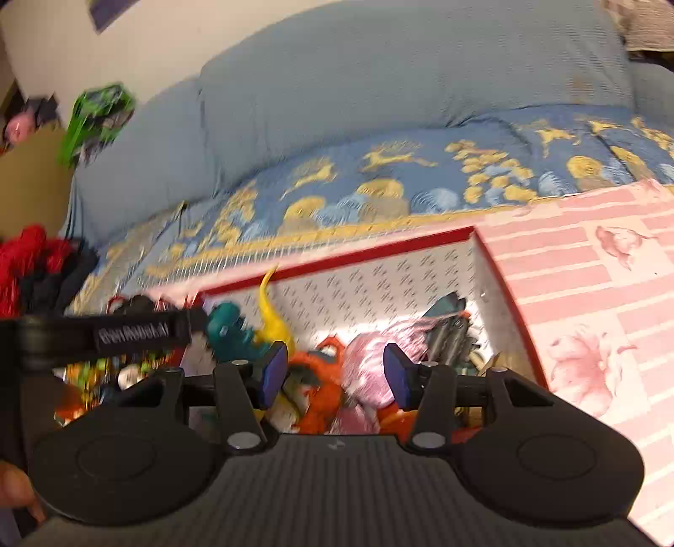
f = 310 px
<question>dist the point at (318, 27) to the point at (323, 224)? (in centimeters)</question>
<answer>70.2</answer>
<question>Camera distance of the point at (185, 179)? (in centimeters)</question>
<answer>103.8</answer>
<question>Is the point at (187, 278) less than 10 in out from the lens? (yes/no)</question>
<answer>no</answer>
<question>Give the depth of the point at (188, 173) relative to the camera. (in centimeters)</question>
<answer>102.8</answer>
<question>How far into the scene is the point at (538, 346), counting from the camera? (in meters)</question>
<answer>0.266</answer>
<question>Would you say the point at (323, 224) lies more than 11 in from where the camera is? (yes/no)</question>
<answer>yes</answer>
